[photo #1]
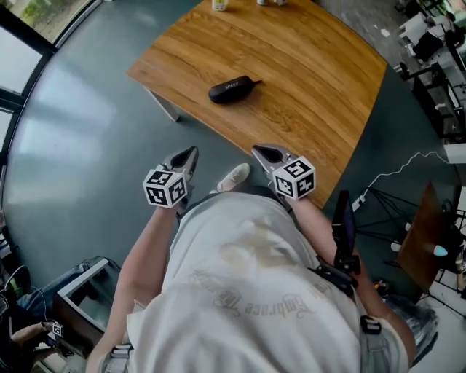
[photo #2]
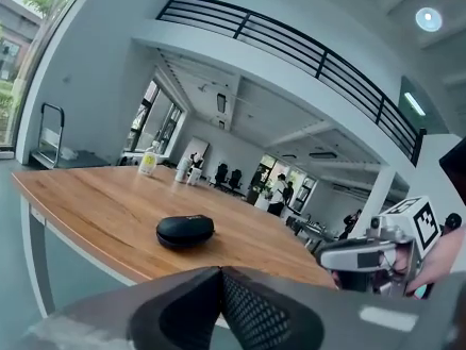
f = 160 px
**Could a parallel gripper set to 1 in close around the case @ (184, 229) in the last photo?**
No

